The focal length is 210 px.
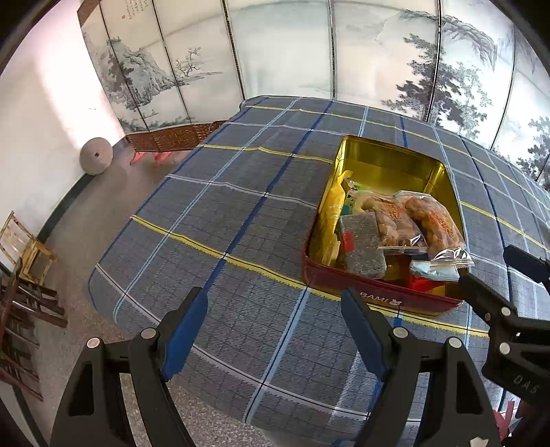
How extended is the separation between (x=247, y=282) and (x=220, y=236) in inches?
3.05

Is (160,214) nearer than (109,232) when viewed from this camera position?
Yes

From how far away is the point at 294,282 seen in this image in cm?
21.8

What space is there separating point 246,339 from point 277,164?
269mm

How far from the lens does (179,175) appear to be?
14.23 inches

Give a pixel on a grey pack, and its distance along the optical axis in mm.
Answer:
[361,244], 171 mm

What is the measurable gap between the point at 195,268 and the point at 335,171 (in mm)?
212

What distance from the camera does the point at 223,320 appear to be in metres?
0.199

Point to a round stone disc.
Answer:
(96,161)

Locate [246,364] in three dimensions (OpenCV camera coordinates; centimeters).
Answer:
(-2.6, 12.3, 17.0)

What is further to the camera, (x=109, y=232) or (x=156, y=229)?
(x=109, y=232)

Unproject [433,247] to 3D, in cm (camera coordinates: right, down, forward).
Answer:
(14.1, 1.2, 14.8)

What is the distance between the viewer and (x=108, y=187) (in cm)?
163.2

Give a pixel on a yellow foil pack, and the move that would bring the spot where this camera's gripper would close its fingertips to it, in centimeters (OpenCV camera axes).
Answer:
(331, 209), offset (5.2, -5.7, 5.6)

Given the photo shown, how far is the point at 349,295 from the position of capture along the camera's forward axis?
0.323ft

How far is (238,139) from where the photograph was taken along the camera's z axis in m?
0.416

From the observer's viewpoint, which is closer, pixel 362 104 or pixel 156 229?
pixel 156 229

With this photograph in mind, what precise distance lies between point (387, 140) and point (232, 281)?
1.313 feet

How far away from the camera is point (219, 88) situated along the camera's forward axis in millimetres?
1001

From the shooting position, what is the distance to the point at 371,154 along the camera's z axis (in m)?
0.300

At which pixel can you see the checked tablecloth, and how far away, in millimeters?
(213,219), 282 millimeters
